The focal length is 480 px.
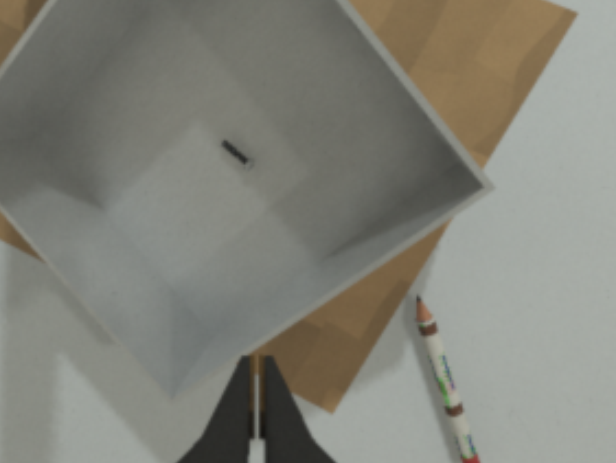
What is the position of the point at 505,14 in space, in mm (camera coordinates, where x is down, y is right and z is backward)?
(-109, 97, -260)

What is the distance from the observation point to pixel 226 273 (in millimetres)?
319

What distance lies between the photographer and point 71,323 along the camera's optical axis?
35.5 cm

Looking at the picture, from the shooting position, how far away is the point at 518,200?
285 millimetres

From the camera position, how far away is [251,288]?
319mm

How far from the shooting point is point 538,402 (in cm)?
31.7

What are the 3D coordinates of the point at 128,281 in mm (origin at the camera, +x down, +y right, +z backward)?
(33, -117, -293)

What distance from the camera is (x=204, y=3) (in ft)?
0.897

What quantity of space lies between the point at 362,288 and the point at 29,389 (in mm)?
301

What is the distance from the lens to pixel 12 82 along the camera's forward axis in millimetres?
235

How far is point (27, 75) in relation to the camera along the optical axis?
0.241 m
